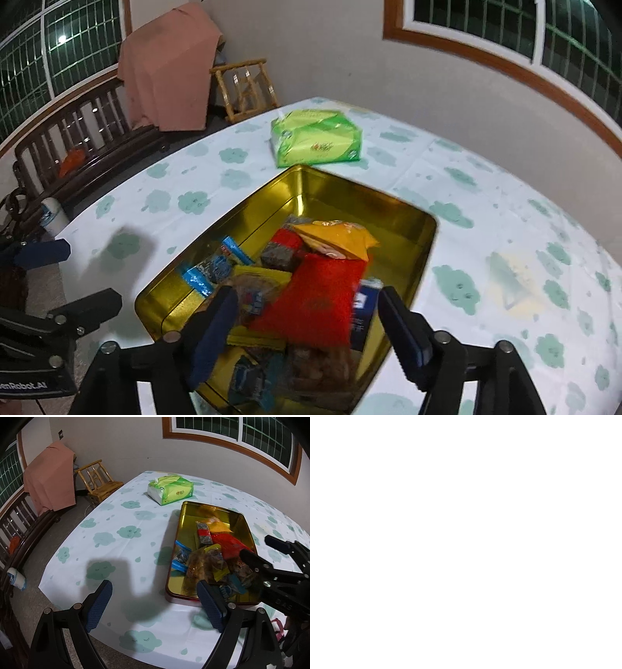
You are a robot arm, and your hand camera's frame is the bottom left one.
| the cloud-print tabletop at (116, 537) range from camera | 287 millimetres |
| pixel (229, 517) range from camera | 275 millimetres |
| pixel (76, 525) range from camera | 1347 millimetres |
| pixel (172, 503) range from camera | 361 millimetres |
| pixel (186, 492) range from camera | 355 millimetres |
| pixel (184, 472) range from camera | 1042 millimetres |
